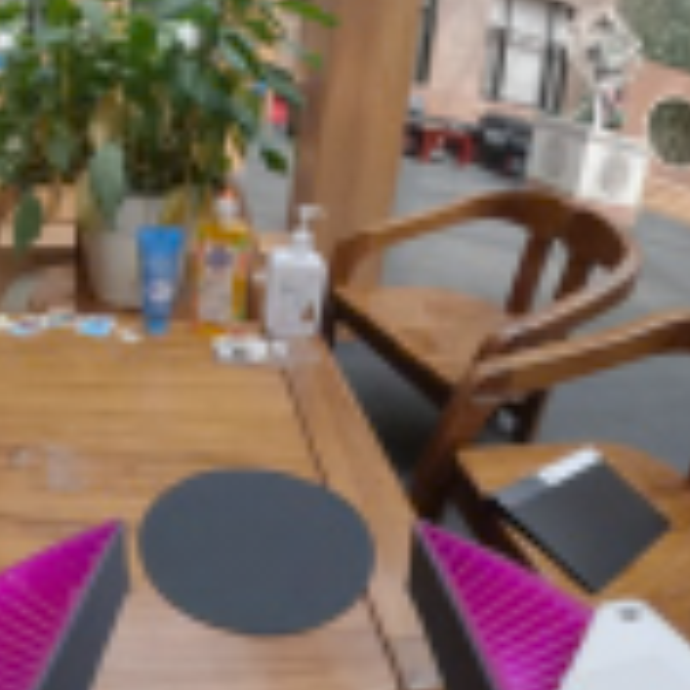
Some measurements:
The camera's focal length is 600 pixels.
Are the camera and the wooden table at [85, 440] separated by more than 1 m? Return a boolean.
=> False
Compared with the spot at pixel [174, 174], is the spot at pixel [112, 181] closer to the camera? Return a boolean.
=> True
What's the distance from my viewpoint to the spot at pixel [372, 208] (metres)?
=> 2.022 m.
